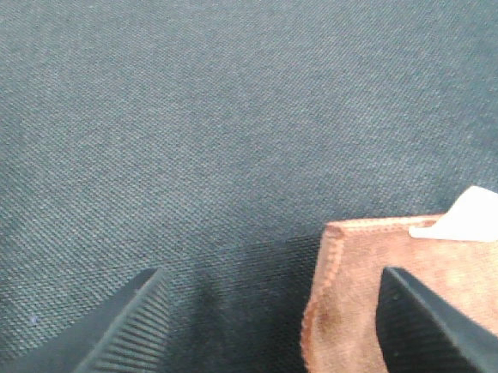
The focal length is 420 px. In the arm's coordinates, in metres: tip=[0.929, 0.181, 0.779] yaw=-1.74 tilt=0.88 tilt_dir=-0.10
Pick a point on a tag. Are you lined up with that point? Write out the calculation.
Tag: pixel (472, 215)
Where the gripper would land, going straight down: (278, 331)
Gap right in the image ≈ 0.080 m
Gap up in the image ≈ 0.045 m
Image right, in the arm's axes = (cos(yaw), sin(yaw)) = (cos(-1.74), sin(-1.74)) = (-0.168, -0.986)
Image up, in the arm's axes = (-sin(yaw), cos(yaw)) = (0.986, -0.168)
Move = gap right * image right + gap up * image up = 0.080 * (-0.168, -0.986) + 0.045 * (0.986, -0.168) = (0.031, -0.086) m
Goal = tip + move = (0.929, 0.181) + (0.031, -0.086) = (0.960, 0.095) m
Length of the move = sqrt(0.031^2 + (-0.086)^2) = 0.091 m
Lined up (within 0.02 m)? 0.091 >= 0.02, so no
